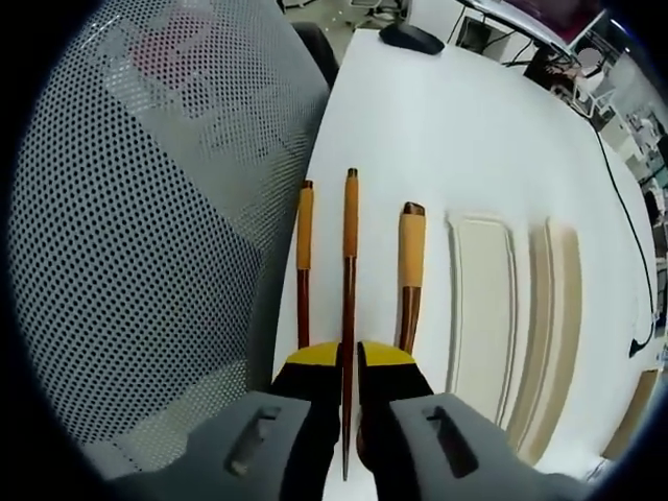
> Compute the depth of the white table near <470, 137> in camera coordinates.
about 16.6 cm
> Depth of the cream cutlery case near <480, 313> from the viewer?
about 12.4 cm
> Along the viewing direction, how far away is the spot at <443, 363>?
about 11.6 cm
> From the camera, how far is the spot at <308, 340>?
about 12.3 cm
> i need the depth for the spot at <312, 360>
about 8.9 cm
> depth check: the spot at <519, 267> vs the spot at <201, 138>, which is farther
the spot at <519, 267>
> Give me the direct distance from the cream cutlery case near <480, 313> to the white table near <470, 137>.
about 15.6 cm
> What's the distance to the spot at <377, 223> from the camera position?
about 14.3 cm
